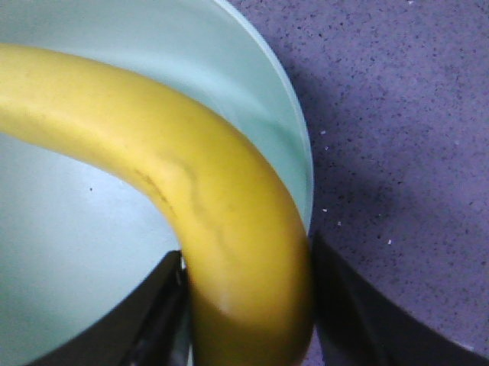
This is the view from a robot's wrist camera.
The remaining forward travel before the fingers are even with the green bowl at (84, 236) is 4 in.
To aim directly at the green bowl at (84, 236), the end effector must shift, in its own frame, down.
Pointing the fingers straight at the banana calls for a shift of 2 in left and 2 in up.
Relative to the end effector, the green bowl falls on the left.
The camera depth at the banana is 4 in.
